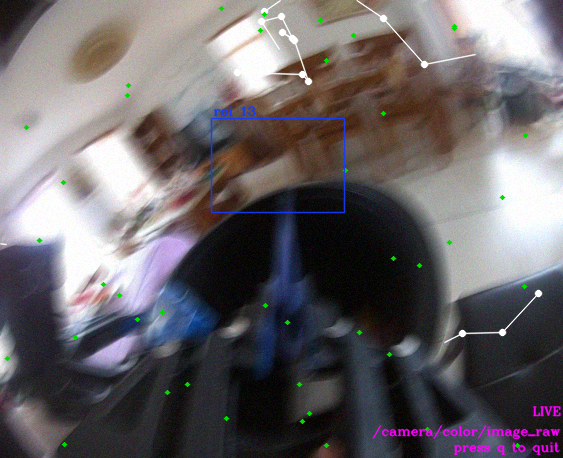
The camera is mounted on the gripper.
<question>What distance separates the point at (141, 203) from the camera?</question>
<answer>roughly 11.8 feet</answer>
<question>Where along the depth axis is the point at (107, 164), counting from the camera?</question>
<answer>roughly 10.1 feet</answer>
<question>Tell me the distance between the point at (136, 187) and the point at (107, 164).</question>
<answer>roughly 2.8 feet</answer>
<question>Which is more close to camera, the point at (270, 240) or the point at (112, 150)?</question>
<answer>the point at (270, 240)</answer>
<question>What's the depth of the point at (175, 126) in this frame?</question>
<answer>roughly 11.7 feet</answer>
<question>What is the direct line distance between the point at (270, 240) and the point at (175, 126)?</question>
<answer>roughly 14.6 feet</answer>
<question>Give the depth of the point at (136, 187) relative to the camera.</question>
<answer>roughly 11.8 feet</answer>
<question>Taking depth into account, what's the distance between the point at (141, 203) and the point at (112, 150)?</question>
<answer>roughly 4.5 feet</answer>
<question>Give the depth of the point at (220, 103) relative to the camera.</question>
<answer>roughly 10.4 feet</answer>
